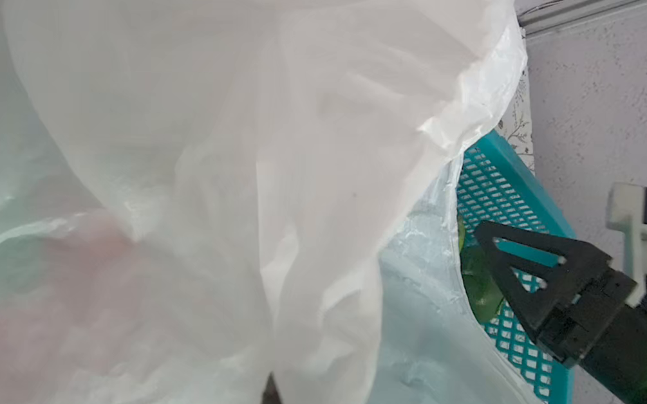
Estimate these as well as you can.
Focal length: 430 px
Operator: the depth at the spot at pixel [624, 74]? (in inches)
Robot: 25.8 inches
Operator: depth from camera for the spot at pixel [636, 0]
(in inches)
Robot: 24.7 inches
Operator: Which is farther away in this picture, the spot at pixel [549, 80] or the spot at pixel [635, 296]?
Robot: the spot at pixel [549, 80]
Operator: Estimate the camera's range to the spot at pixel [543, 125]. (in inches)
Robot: 29.3 inches
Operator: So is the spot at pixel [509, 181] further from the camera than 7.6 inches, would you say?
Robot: yes
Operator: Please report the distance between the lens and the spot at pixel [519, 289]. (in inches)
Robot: 12.7 inches
